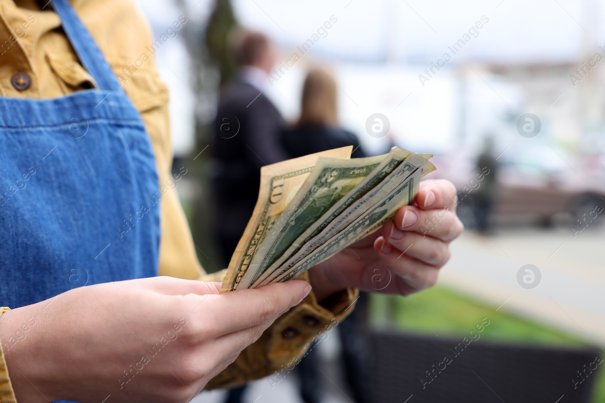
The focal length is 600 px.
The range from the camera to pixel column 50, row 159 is 90.2 centimetres.
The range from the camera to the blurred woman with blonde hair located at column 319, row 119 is 253.0 centimetres.
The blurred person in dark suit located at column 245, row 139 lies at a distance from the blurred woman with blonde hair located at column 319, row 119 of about 33.1 centimetres.
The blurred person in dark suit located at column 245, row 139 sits 244.8 centimetres from the camera.
